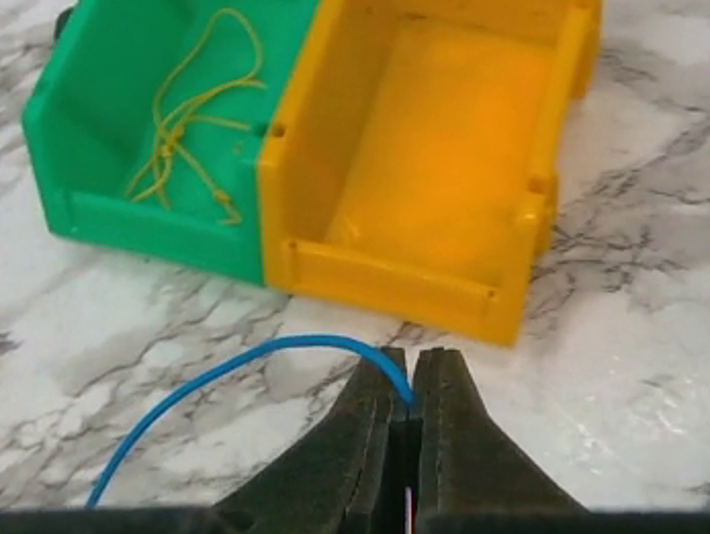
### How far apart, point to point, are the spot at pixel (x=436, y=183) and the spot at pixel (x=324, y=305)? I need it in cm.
~8.4 cm

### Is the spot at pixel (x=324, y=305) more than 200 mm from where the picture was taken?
Yes

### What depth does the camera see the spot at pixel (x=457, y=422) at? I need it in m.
0.103 m, roughly.

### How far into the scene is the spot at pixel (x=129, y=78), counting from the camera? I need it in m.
It's 0.434 m away.

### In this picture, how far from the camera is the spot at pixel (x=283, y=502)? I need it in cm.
Roughly 8.1 cm.

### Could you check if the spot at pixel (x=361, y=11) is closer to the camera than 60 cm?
Yes

